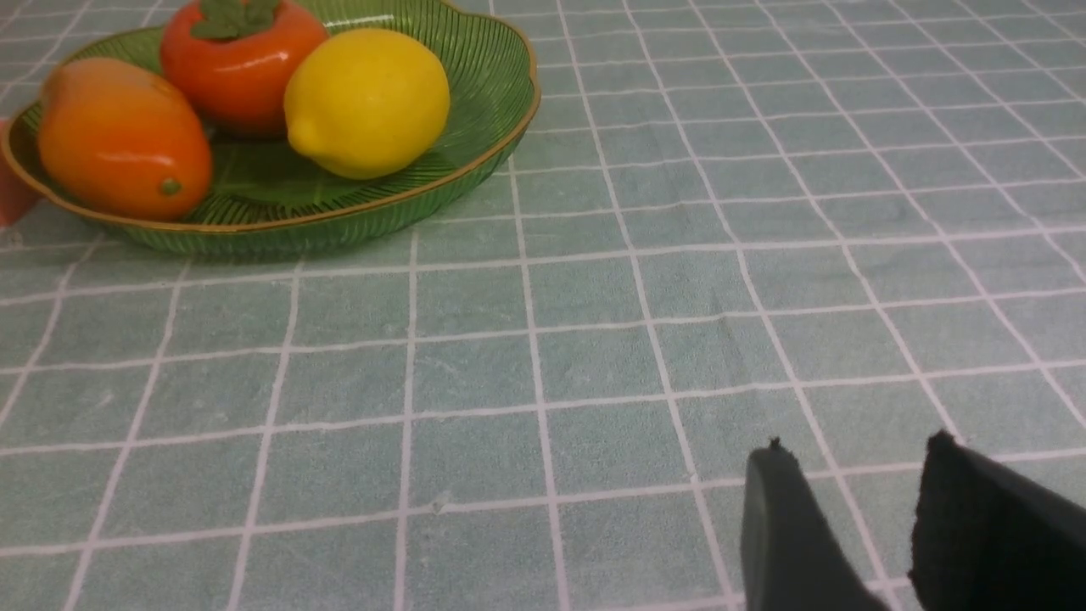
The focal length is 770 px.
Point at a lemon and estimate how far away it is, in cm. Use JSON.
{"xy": [367, 87], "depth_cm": 35.7}
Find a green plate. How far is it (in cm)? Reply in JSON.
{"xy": [281, 185], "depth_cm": 38.9}
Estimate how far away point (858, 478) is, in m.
0.258
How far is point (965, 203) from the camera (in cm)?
37.4
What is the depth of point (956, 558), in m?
0.106
